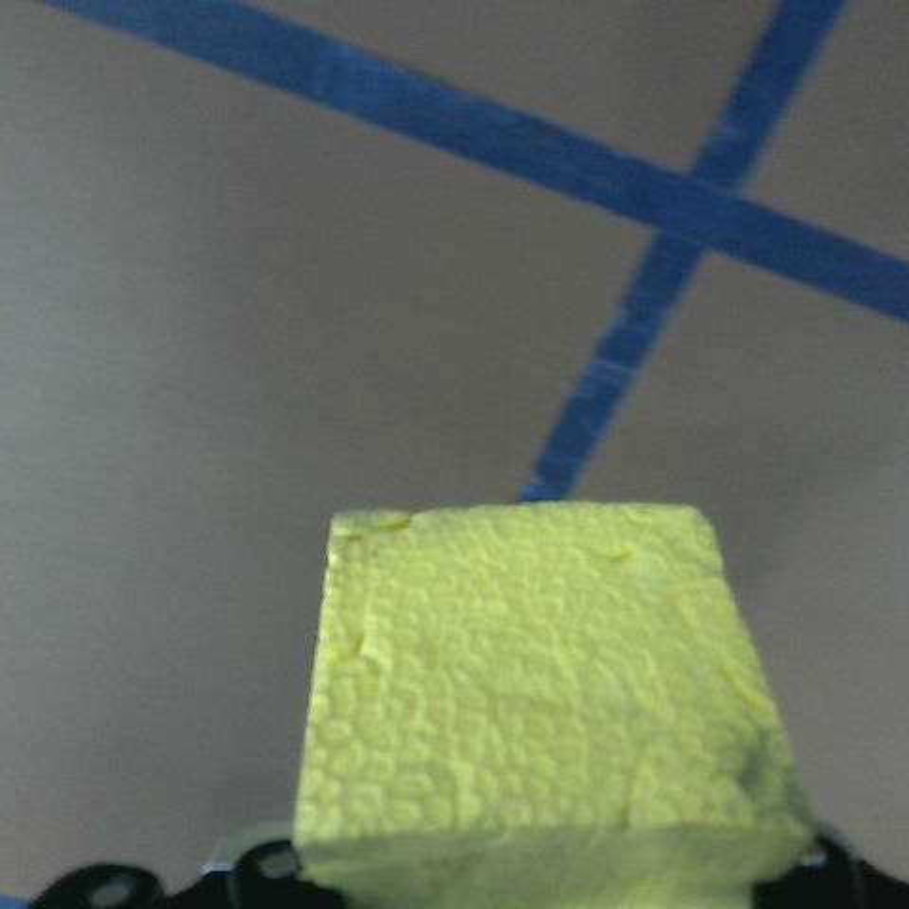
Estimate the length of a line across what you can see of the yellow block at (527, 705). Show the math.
Physical size ~ 5.9 cm
Edge pixels: (309, 705), (775, 705)
Size in the image = 775 - 309 = 466 px
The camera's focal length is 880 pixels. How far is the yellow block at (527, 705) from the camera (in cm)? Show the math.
Depth = focal length * physical size / size in the image = 880 * 5.9 / 466 = 11.1 cm
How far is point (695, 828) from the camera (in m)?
0.099
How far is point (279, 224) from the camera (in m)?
0.148
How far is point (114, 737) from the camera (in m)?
0.212
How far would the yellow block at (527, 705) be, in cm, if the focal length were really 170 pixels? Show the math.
Depth = focal length * physical size / size in the image = 170 * 5.9 / 466 = 2.2 cm
